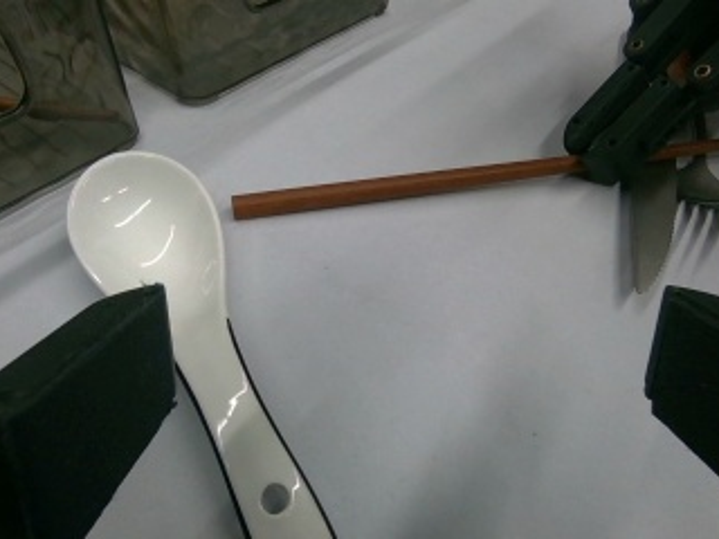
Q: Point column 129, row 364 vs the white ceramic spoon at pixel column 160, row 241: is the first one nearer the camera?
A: yes
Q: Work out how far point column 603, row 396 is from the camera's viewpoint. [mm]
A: 143 mm
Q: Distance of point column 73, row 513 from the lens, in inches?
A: 2.4 in
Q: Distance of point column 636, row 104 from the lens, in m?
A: 0.185 m
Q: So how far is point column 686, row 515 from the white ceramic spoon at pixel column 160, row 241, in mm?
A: 165 mm
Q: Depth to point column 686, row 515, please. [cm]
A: 12.4 cm
